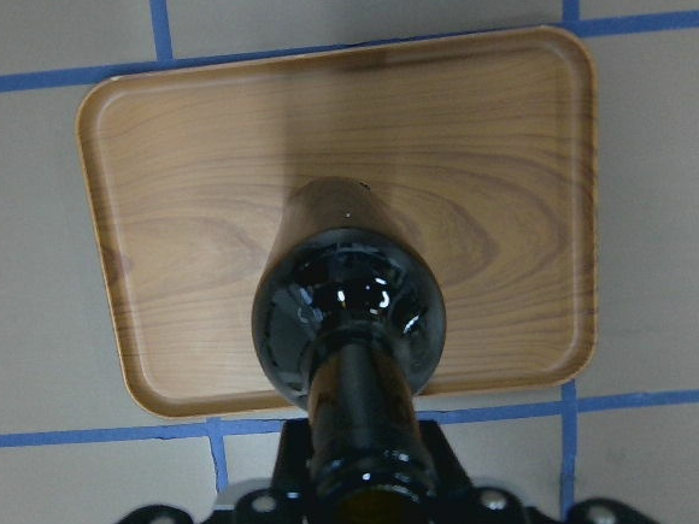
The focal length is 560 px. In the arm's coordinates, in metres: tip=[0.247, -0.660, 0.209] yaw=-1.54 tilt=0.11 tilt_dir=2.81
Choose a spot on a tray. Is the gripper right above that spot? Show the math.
Tray: pixel (467, 131)
Spot straight below the gripper: (347, 279)
Offset right in the picture: about 0.073 m
Offset up in the picture: about 0.093 m
Picture right, in the arm's axes = (cos(yaw), sin(yaw)) = (cos(-1.54), sin(-1.54)) = (0.031, -1.000)
Picture up, in the arm's axes = (-sin(yaw), cos(yaw)) = (1.000, 0.031)
Move = offset right * picture right + offset up * picture up = 0.073 * (0.031, -1.000) + 0.093 * (1.000, 0.031) = (0.095, -0.070) m
New position = tip + move = (0.247, -0.660) + (0.095, -0.070) = (0.342, -0.730) m
Distance to move = sqrt(0.095^2 + (-0.070)^2) = 0.118 m
Lined up (within 0.02 m)? 0.118 >= 0.02, so no
